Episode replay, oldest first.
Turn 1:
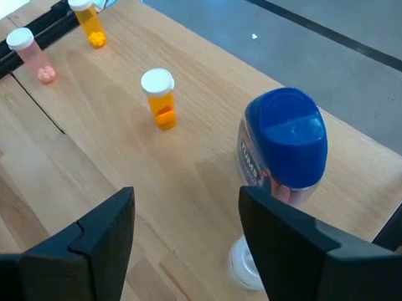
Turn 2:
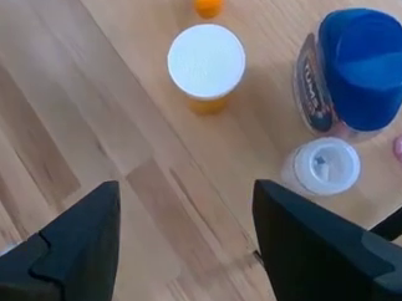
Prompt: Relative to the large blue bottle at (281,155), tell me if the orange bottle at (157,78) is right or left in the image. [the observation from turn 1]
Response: left

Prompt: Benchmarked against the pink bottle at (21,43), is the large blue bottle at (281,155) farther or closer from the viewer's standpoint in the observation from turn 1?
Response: closer

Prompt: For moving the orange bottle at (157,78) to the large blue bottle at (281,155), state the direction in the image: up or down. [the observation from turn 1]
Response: down

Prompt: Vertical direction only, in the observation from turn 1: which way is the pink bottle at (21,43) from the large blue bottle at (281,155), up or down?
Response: up

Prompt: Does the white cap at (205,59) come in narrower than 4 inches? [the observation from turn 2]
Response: yep

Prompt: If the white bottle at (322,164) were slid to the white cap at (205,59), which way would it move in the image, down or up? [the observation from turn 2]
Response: up

